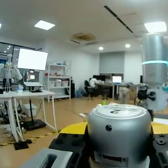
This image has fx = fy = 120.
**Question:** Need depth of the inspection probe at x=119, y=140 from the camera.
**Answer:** 0.07 metres

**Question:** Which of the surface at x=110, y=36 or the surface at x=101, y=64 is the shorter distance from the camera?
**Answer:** the surface at x=110, y=36

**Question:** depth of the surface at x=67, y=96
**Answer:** 5.16 metres

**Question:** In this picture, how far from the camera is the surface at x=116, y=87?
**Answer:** 5.39 metres

